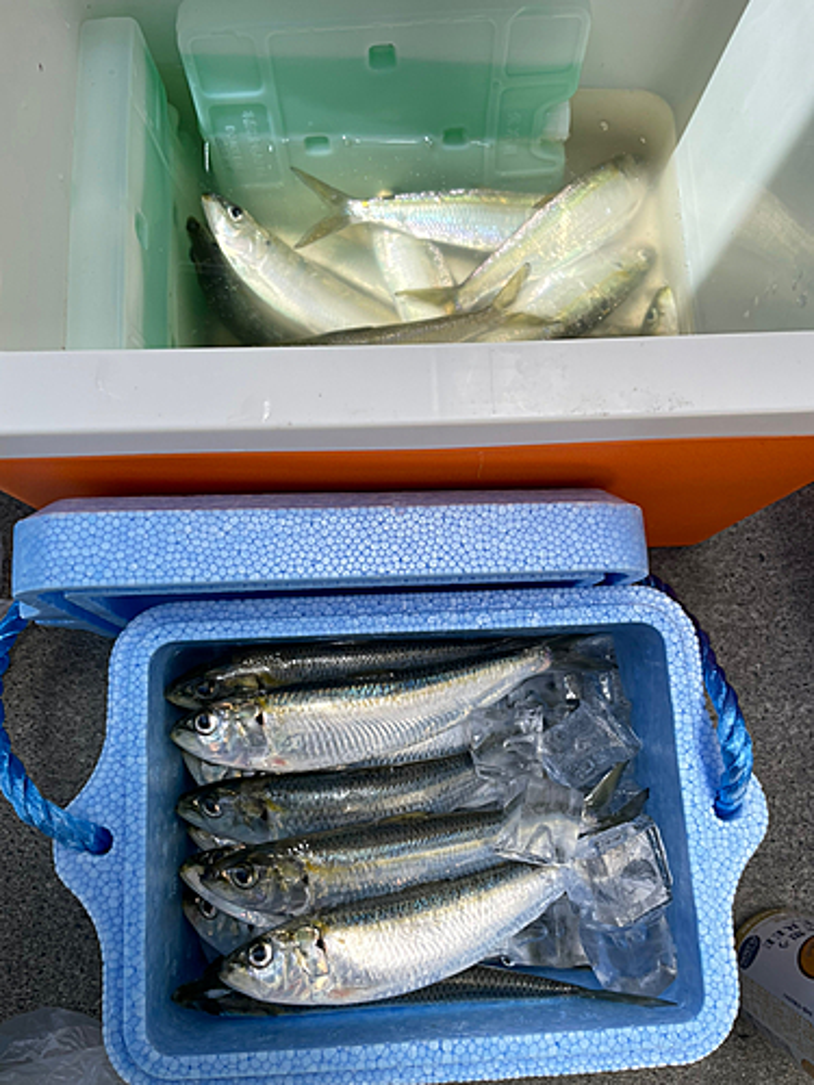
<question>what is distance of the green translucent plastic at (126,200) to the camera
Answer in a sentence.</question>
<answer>The depth is 0.547 m.</answer>
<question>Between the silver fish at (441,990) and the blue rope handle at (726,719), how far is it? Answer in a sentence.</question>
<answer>I get 0.172 m.</answer>
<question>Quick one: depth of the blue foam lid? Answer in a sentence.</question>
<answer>The blue foam lid sits about 0.425 m away.</answer>
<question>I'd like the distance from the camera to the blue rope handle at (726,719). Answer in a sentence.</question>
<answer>That's 0.423 m.</answer>
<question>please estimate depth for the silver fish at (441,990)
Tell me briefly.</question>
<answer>Somewhere near 0.458 m.</answer>
